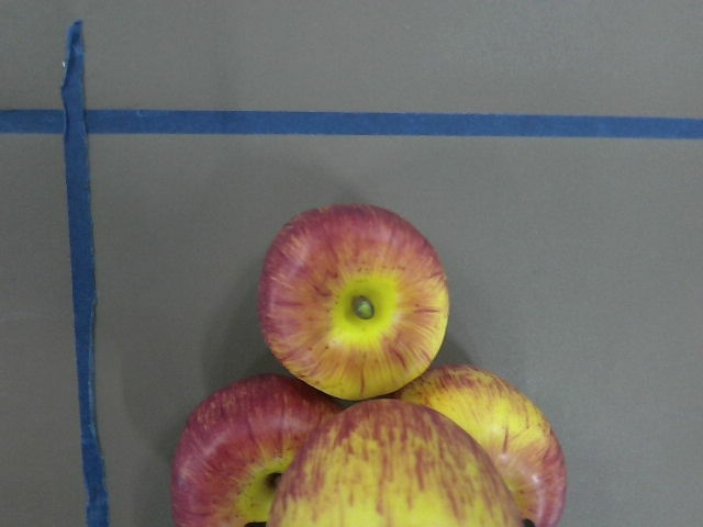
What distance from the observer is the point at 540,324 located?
0.788 ft

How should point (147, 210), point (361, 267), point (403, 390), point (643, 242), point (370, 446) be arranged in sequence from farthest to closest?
point (643, 242), point (147, 210), point (403, 390), point (361, 267), point (370, 446)

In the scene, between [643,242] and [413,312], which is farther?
[643,242]

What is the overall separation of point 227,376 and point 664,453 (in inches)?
8.55

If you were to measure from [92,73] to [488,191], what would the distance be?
0.577 ft

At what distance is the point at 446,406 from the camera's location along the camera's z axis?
0.187 metres

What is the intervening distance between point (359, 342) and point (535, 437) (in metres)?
0.075

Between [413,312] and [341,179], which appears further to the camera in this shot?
[341,179]

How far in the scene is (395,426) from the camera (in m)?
0.139

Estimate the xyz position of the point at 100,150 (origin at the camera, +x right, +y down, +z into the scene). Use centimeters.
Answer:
(-10.4, -4.8, 21.2)

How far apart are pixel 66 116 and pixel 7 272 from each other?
6.9 cm

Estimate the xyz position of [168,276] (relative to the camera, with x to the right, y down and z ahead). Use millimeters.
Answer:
(-79, 4, 219)

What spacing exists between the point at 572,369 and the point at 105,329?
0.214m

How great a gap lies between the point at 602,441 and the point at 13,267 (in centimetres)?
28.0

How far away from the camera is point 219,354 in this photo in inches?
8.82

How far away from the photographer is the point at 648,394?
0.819ft

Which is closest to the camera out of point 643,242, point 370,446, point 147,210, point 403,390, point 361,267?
point 370,446

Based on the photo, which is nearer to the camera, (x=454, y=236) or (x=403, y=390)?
(x=403, y=390)

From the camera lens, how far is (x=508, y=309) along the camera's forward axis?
0.238 m

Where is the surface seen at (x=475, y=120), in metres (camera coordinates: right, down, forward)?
(0.055, -0.065, 0.228)

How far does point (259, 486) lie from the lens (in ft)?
0.599

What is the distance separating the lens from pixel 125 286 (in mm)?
218

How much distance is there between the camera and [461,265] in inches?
9.18
